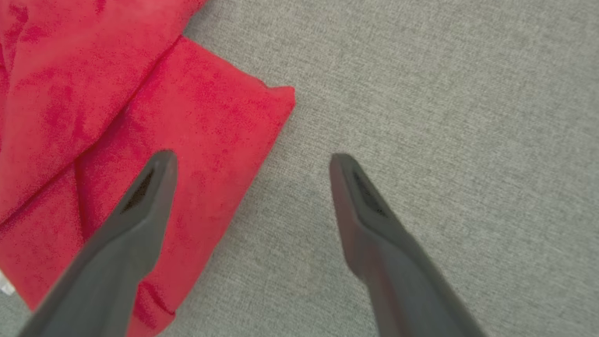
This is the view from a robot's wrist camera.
The image puts the point at 574,312 at a depth of 19 cm.
Along the camera's viewing axis, the point at 434,102 is 19 cm out.
Comparing the point at 28,130 and the point at 502,8, the more distant object is the point at 502,8.
